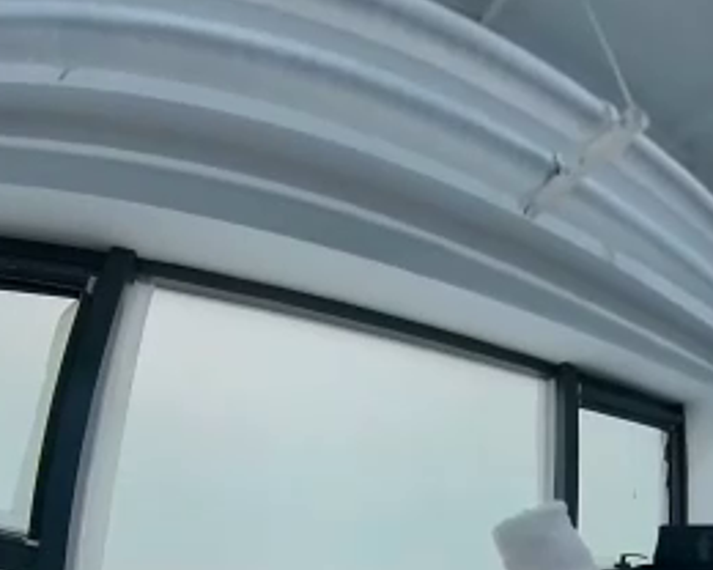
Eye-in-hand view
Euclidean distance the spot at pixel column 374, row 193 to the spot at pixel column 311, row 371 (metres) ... 0.6
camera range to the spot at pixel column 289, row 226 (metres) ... 1.1
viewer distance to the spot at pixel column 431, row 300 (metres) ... 1.3
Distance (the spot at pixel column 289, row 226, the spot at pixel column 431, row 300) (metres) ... 0.5
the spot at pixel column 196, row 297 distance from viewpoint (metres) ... 1.3
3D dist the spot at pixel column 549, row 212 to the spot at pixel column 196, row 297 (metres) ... 1.1
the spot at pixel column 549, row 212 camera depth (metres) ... 1.2
